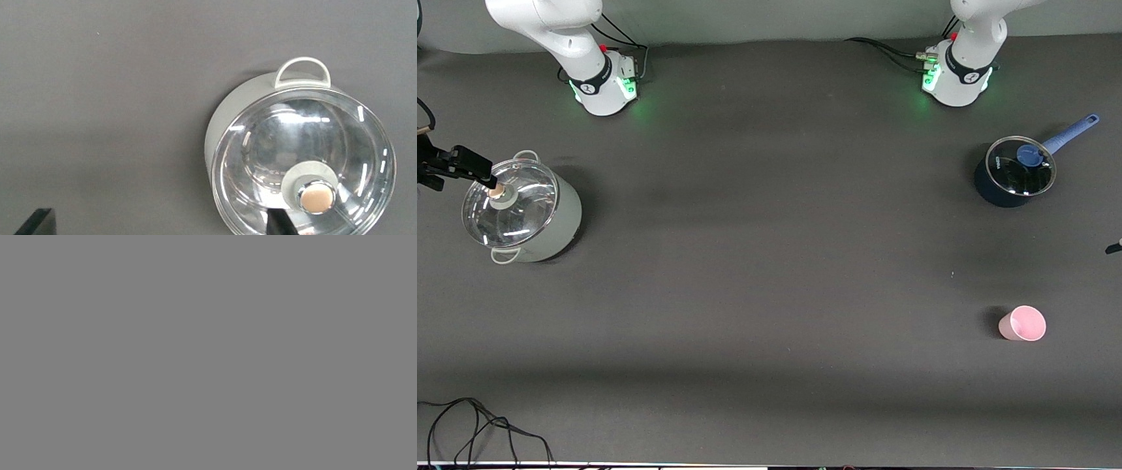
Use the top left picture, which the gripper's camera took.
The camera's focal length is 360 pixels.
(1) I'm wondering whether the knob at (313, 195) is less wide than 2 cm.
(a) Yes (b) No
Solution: b
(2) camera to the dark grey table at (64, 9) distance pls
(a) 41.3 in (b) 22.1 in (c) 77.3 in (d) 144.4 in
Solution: b
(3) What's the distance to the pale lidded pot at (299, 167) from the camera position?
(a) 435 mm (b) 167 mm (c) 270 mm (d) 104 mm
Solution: a
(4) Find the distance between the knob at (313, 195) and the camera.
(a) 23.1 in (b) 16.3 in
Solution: b
